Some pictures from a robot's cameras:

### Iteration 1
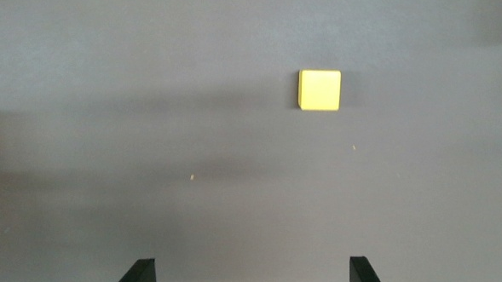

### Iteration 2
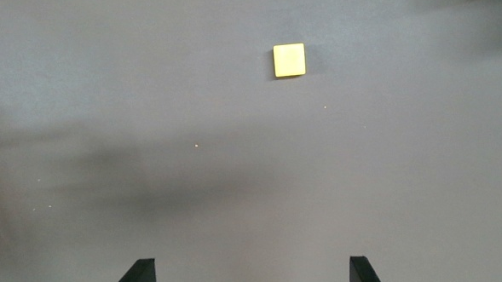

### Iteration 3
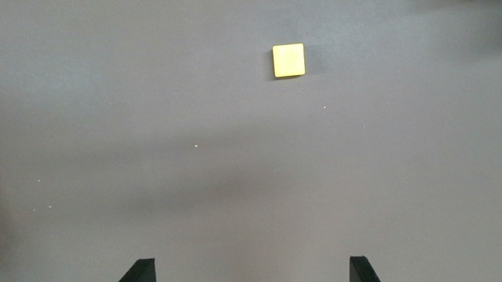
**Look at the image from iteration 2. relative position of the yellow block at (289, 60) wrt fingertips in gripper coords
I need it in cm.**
3.8 centimetres to the right, 14.9 centimetres up, 38.6 centimetres forward.

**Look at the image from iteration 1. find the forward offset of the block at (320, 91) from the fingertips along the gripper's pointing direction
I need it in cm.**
Approx. 26.3 centimetres.

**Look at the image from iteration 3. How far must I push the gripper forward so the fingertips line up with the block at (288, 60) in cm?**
Approx. 38.6 centimetres.

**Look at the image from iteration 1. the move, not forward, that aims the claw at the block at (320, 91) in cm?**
7.0 centimetres to the right, 9.5 centimetres up.

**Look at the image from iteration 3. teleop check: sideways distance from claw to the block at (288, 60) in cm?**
3.6 centimetres to the right.

